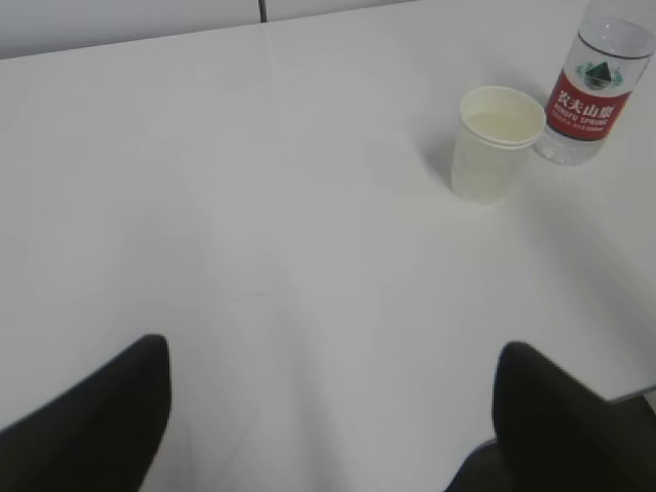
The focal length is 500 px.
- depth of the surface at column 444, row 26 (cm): 66.7
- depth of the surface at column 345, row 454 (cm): 32.3
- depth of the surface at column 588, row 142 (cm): 47.0
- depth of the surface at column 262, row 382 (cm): 35.4
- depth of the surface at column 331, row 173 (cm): 49.0
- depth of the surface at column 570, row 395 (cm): 9.3
